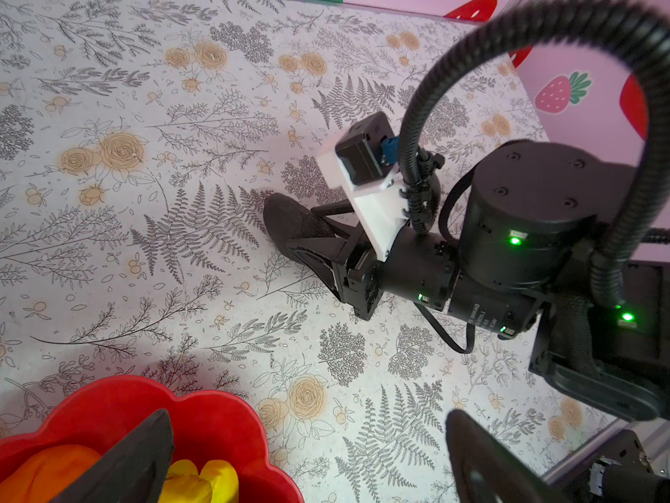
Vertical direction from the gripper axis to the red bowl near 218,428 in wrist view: down
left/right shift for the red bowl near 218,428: 7.7 cm to the left
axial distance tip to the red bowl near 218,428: 9.0 cm
